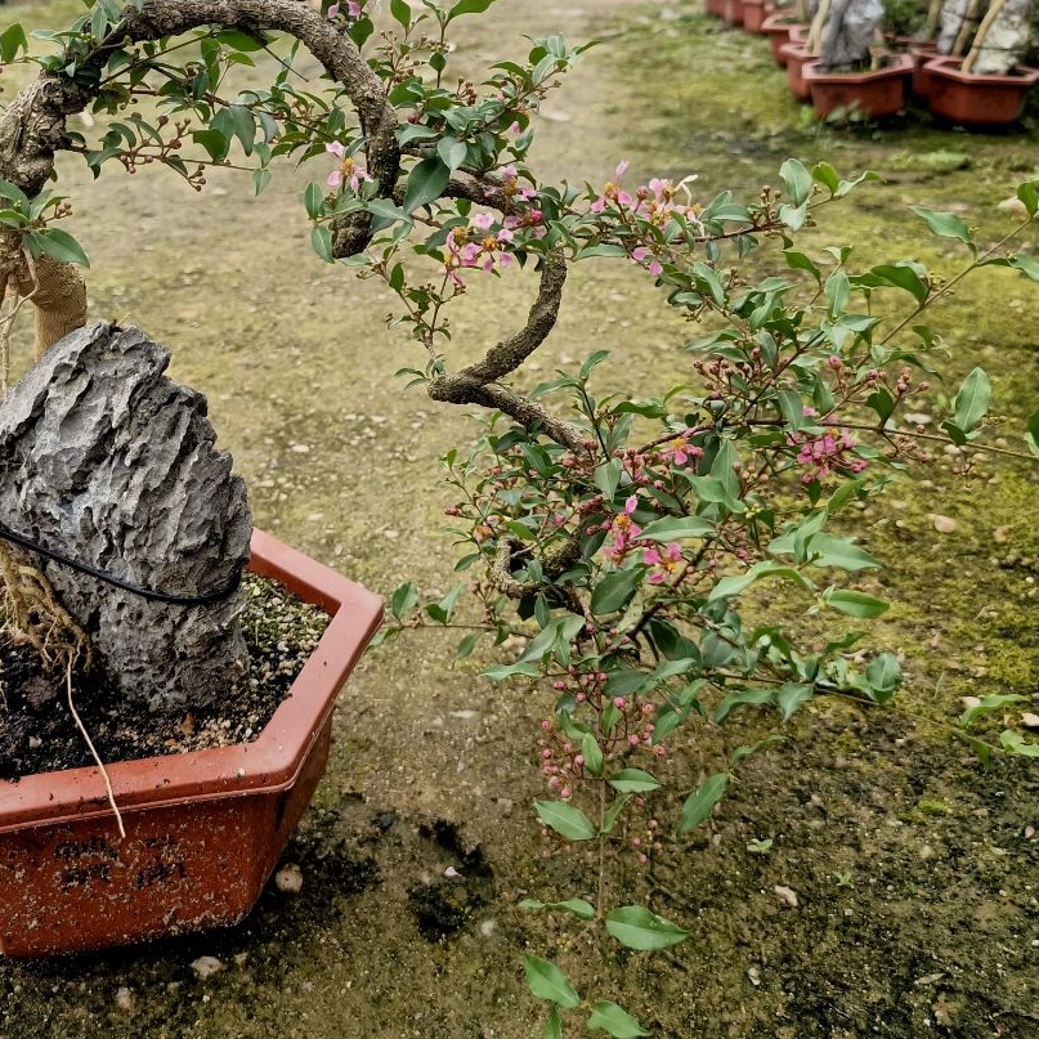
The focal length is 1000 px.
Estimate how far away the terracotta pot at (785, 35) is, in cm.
609.8
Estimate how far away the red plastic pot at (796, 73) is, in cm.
532.8
